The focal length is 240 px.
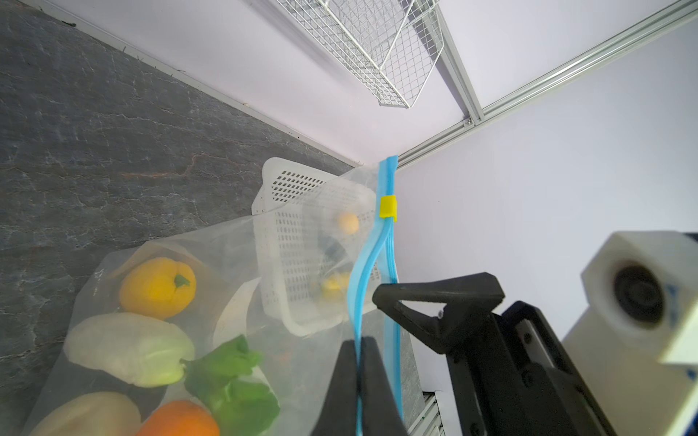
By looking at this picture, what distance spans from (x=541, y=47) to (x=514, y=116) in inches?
7.17

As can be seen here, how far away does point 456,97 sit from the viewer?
2.261 feet

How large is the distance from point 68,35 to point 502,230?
95.0cm

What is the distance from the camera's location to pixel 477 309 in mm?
155

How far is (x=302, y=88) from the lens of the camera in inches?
21.90

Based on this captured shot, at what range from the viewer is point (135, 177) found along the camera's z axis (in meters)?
0.334

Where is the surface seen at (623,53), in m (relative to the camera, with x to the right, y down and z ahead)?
(0.672, -0.375, 0.609)

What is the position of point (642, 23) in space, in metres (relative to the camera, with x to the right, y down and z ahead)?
(0.675, -0.419, 0.572)

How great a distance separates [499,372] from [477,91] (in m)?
0.718

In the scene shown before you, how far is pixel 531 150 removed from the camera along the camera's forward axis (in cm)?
70.4

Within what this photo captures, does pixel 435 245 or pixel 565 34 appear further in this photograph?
pixel 435 245

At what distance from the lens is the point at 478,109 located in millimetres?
713

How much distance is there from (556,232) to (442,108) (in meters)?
0.442

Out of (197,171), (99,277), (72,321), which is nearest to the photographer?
(72,321)

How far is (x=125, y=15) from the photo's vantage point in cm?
36.8

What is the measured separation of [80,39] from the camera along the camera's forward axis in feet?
1.101

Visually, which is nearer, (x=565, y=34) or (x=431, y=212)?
(x=565, y=34)
